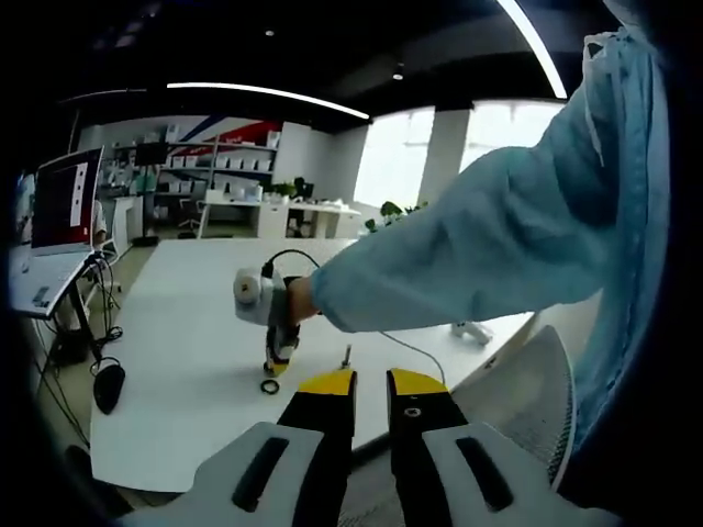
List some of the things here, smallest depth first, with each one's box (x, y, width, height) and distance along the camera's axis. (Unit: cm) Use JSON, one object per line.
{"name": "black ring", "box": [260, 379, 20, 16], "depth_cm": 35.3}
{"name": "white desk", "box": [198, 191, 162, 48], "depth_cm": 282.9}
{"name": "green potted plant", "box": [272, 182, 23, 22], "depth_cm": 309.9}
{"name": "black office chair", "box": [178, 181, 30, 50], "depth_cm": 352.4}
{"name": "computer monitor", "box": [295, 183, 19, 16], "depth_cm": 380.6}

